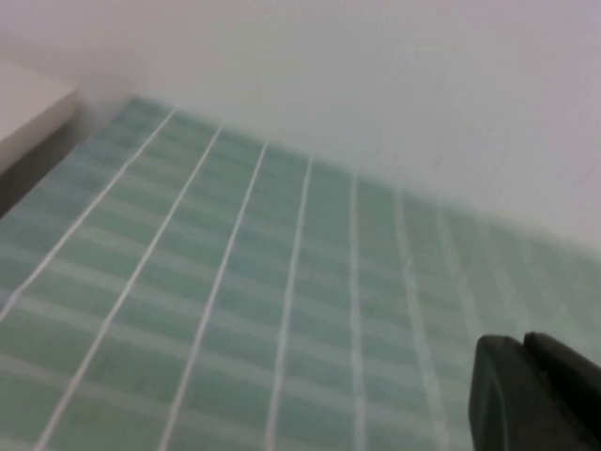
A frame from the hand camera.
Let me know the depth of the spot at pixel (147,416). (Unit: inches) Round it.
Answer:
~11 in
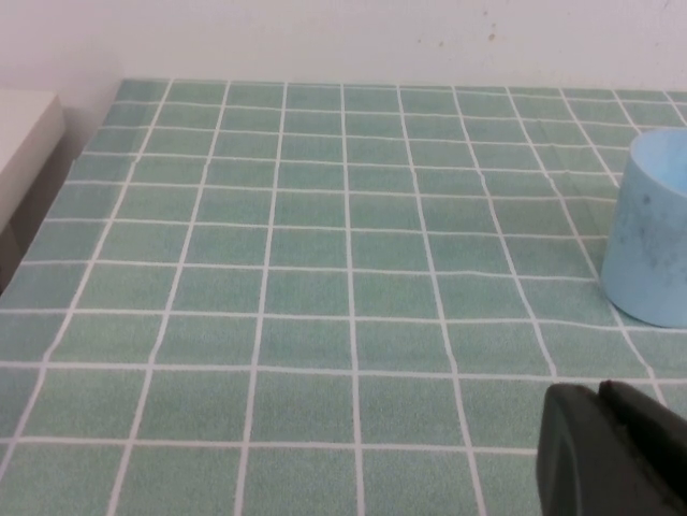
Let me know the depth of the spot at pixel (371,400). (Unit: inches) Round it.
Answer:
~13 in
